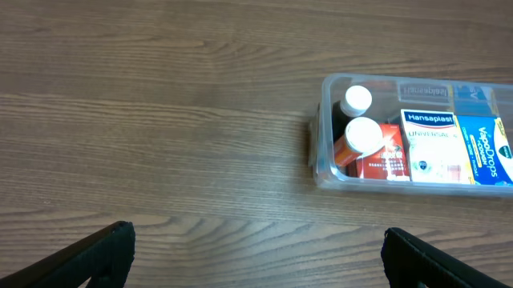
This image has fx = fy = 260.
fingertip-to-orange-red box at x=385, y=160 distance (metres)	0.297
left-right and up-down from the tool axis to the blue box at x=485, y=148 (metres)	right by 0.321, down by 0.092
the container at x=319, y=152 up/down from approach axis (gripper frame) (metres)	down by 0.074
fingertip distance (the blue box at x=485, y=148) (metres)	0.420
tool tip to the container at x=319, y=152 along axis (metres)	0.206
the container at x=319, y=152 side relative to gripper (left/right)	right
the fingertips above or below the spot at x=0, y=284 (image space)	above
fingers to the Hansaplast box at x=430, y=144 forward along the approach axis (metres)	0.240
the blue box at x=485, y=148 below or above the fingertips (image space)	above
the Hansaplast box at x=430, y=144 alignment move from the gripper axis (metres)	right by 0.231, down by 0.079
